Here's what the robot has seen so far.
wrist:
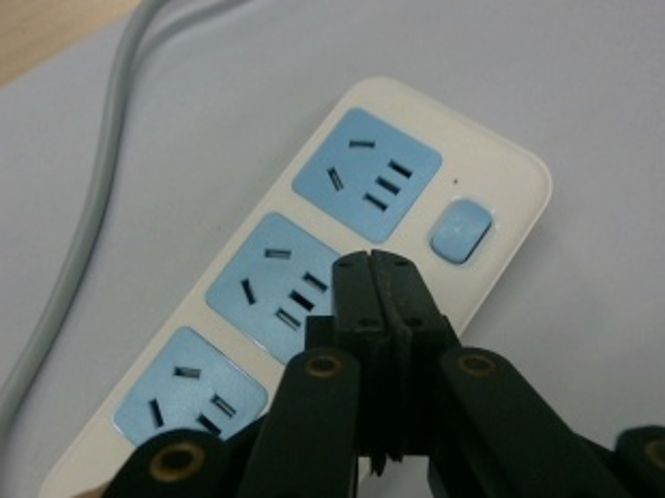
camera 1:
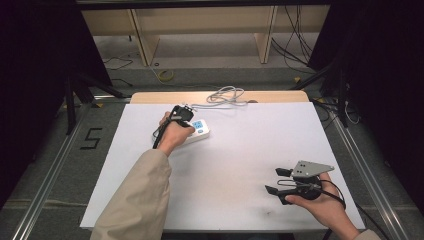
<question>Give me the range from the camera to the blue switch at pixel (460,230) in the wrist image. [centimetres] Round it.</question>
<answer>13 centimetres</answer>
